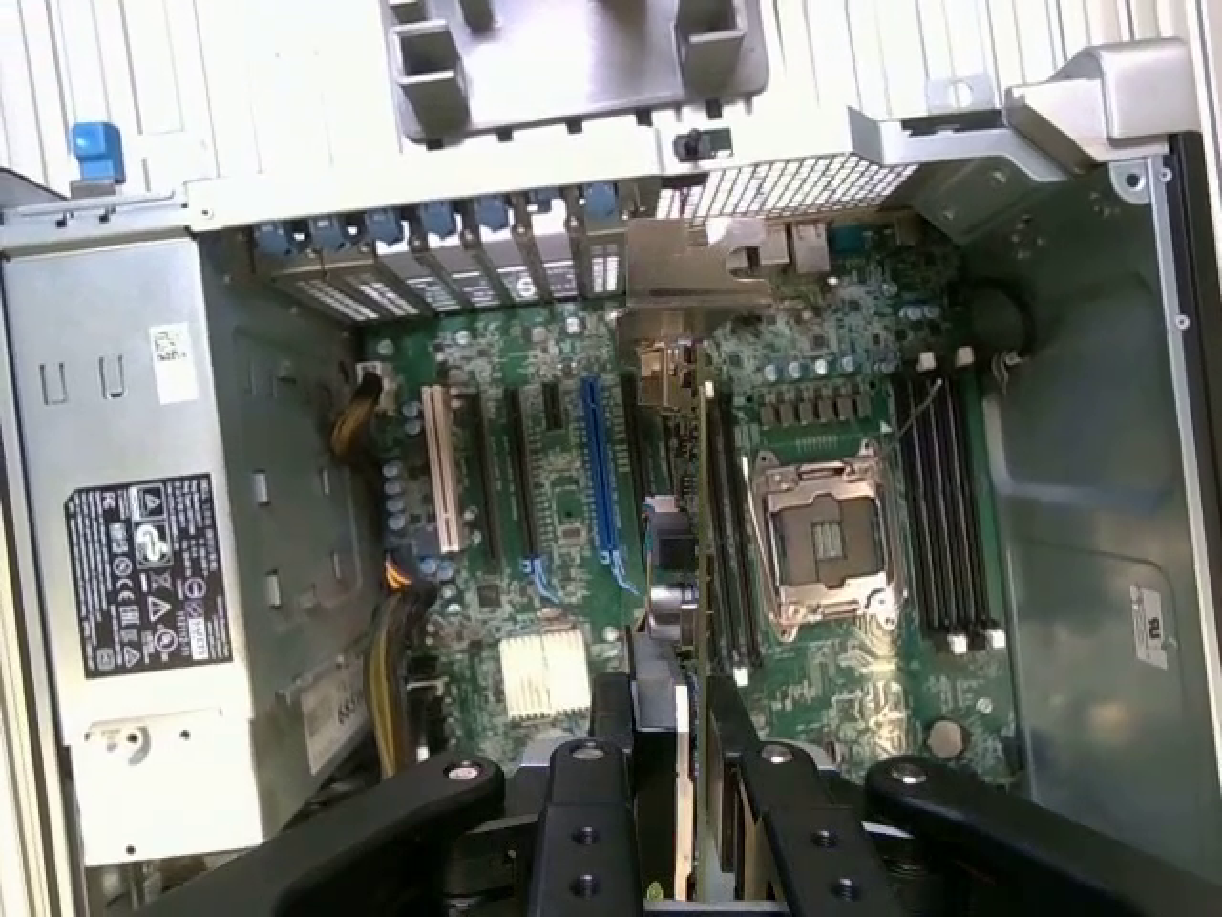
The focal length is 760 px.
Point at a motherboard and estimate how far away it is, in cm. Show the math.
Pixel: (524, 472)
Opposite edges: (397, 563), (988, 496)
Apparent size = sqrt((988 - 397)^2 + (563 - 496)^2) = 595 px
Actual size ≈ 31.4 cm
Depth = focal length * actual size / apparent size = 760 * 31.4 / 595 = 40.1 cm
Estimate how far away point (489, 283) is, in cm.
35.0
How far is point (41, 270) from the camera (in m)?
0.251
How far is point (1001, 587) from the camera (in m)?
0.397
